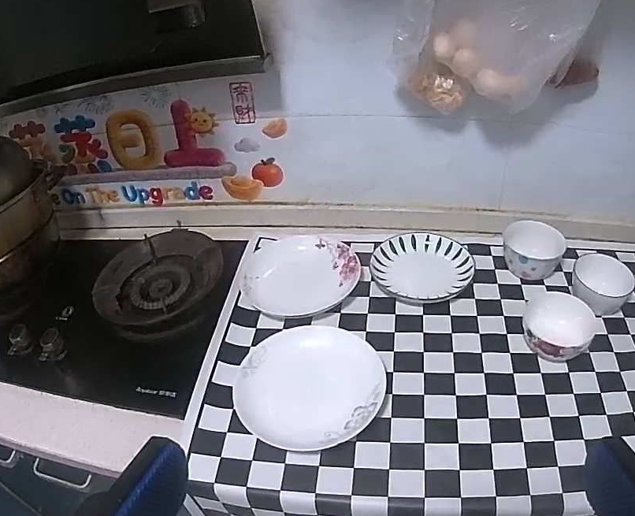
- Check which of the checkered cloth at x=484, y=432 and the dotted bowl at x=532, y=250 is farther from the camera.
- The dotted bowl is further.
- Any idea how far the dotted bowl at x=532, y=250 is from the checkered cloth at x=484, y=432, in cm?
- That's roughly 35.2 cm.
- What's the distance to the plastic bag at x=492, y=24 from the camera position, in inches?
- That's 23.5 in.
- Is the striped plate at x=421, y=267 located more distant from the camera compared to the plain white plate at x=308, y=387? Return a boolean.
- True
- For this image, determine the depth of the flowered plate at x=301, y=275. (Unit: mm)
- It's roughly 849 mm from the lens.
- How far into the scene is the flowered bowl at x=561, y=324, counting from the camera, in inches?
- Roughly 24.5 in.
